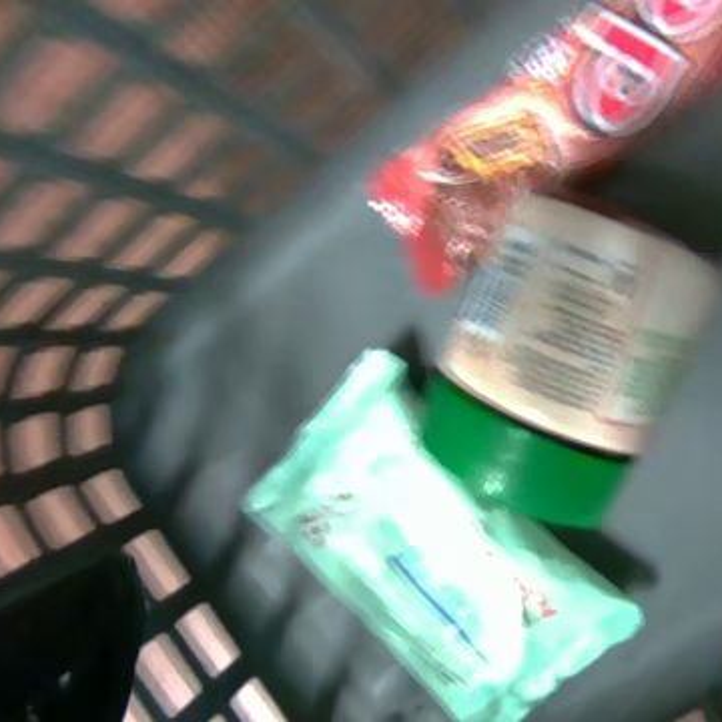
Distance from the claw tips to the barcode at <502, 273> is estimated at 10.2 cm.
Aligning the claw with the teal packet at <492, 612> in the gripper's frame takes 1.6 cm to the right and 9.7 cm down.
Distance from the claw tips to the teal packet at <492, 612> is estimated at 13.0 cm.
